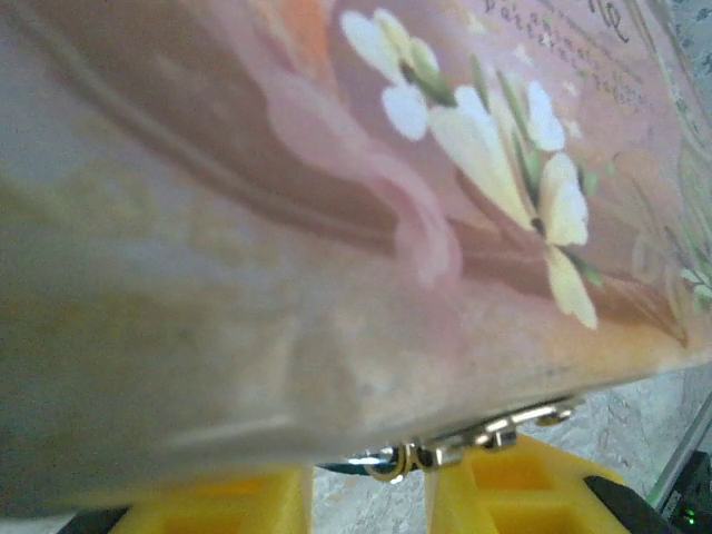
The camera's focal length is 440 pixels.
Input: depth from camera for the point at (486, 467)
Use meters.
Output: Around 0.070 m.
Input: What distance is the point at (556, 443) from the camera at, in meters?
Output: 0.265 m from the camera.
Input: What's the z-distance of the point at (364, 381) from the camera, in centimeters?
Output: Approximately 4.1 cm.
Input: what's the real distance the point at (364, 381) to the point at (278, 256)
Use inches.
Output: Best guess: 0.5 in.
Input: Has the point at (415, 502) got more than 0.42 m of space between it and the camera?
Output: No
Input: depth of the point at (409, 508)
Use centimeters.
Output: Around 18.7 cm.
